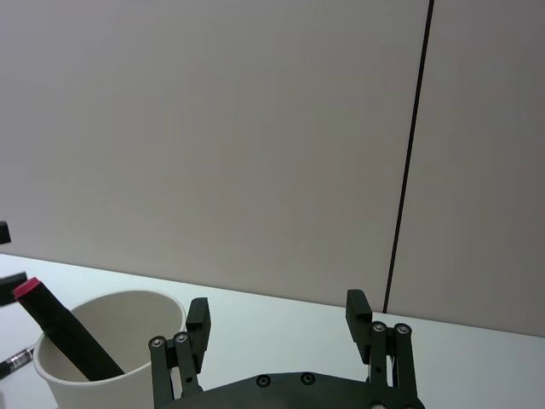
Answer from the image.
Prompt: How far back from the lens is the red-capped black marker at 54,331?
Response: approximately 21 cm

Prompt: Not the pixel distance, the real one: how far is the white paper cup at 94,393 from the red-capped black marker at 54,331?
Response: approximately 6 cm

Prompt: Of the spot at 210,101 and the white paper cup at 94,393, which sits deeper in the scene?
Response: the spot at 210,101

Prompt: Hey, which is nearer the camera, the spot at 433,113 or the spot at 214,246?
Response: the spot at 433,113

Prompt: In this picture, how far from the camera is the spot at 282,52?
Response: approximately 33 cm

